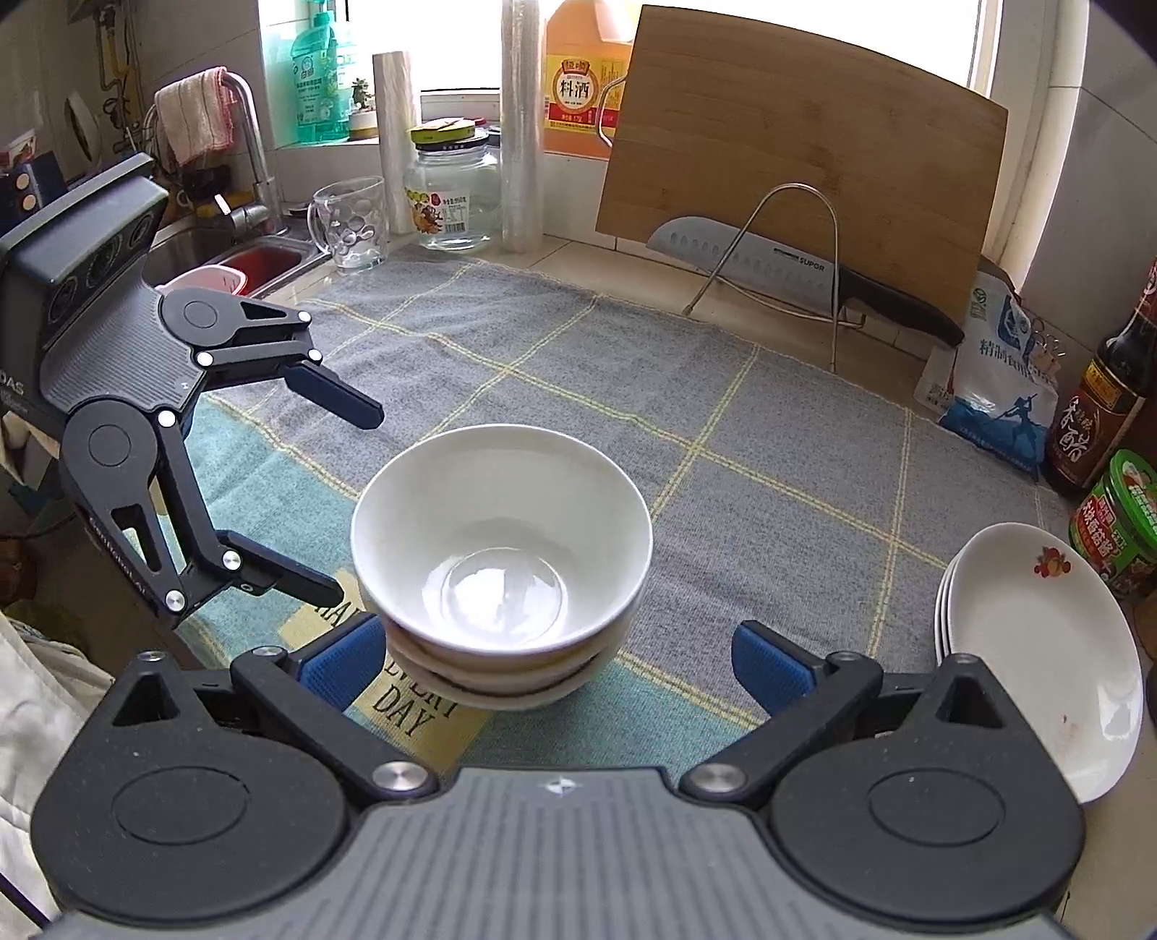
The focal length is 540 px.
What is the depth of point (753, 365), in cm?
41.8
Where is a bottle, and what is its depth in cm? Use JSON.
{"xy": [588, 37], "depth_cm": 40.9}
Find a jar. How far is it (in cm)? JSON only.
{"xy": [452, 181], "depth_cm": 49.6}
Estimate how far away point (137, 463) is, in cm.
14.5
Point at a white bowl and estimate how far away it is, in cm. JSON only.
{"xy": [496, 540], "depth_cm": 23.3}
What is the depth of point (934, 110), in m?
0.283
